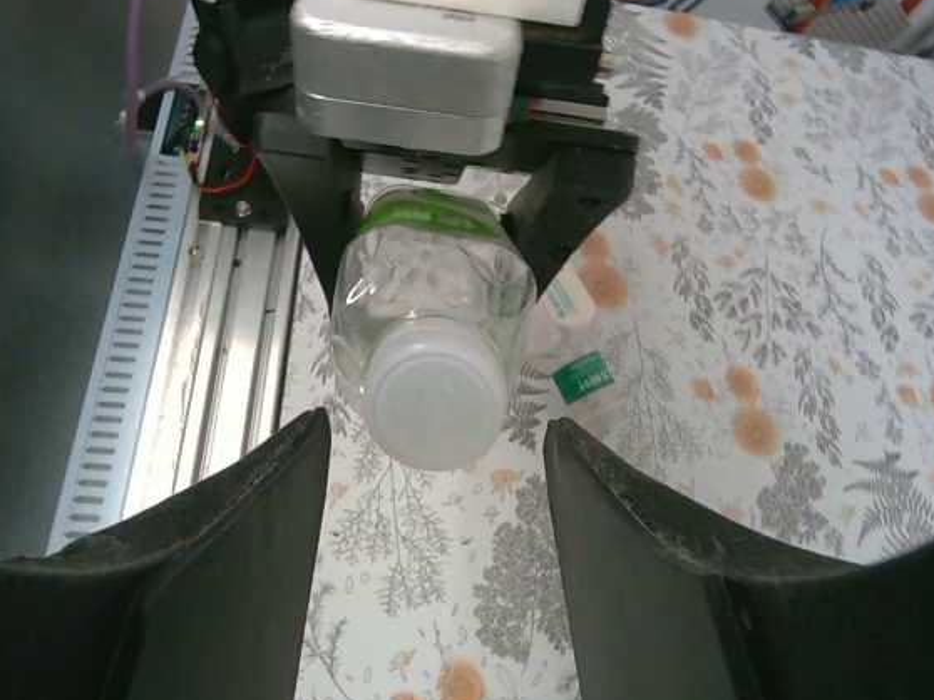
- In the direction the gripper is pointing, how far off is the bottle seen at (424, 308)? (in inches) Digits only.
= 1.1
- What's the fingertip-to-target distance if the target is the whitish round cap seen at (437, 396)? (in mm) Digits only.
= 9
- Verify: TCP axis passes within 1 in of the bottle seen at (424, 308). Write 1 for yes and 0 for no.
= 1
